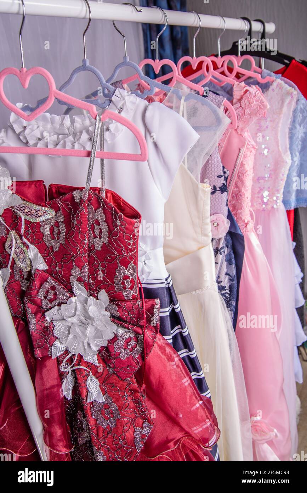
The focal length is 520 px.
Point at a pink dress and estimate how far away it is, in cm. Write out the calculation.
Pixel: (255, 292)
Endpoints: (237, 85), (272, 458)
Size in pixels = √((272 - 237)² + (458 - 85)²) = 375 px
True size ≈ 99.5 cm
Distance = focal length · true size / size in pixels = 520 · 99.5 / 375 = 138.0 cm
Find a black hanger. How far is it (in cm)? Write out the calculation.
Pixel: (262, 51)
Endpoints: (236, 41), (302, 62)
Size in pixels = √((302 - 236)² + (62 - 41)²) = 69 px
True size ≈ 20.5 cm
Distance = focal length · true size / size in pixels = 520 · 20.5 / 69 = 154.5 cm
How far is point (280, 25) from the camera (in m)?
1.767
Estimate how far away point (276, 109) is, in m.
1.411
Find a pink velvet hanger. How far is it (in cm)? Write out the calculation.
Pixel: (234, 69)
Endpoints: (177, 65), (273, 79)
Size in pixels = √((273 - 177)² + (79 - 65)²) = 97 px
True size ≈ 26.3 cm
Distance = focal length · true size / size in pixels = 520 · 26.3 / 97 = 141.0 cm
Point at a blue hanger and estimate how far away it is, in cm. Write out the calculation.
Pixel: (125, 65)
Endpoints: (126, 2), (132, 93)
Size in pixels = √((132 - 126)² + (93 - 2)²) = 91 px
True size ≈ 20.6 cm
Distance = focal length · true size / size in pixels = 520 · 20.6 / 91 = 117.7 cm
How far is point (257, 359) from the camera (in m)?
1.372
